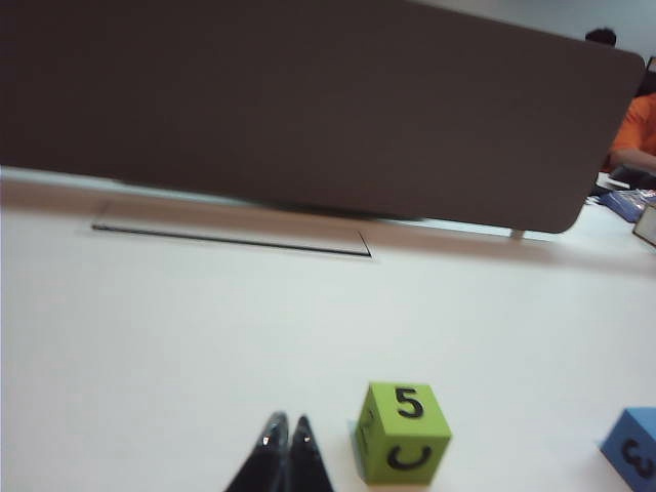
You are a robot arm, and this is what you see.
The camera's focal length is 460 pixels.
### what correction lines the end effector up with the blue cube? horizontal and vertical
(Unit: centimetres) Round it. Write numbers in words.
twenty-five centimetres right / twenty-five centimetres down

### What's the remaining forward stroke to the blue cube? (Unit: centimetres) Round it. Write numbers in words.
nineteen centimetres

